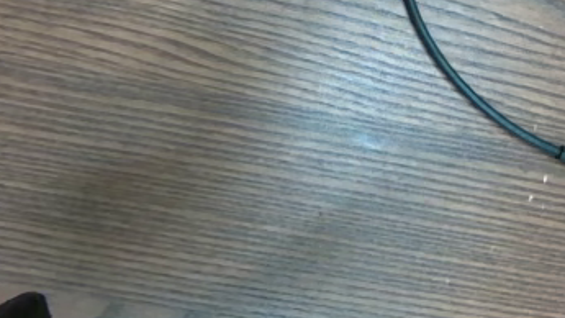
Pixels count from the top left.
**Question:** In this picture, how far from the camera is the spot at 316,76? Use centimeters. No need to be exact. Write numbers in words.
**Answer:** Twenty-two centimetres

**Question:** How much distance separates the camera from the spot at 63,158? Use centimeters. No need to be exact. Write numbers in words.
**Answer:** Twenty-two centimetres

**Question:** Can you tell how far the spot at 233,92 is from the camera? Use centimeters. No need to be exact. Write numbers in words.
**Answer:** Twenty-two centimetres

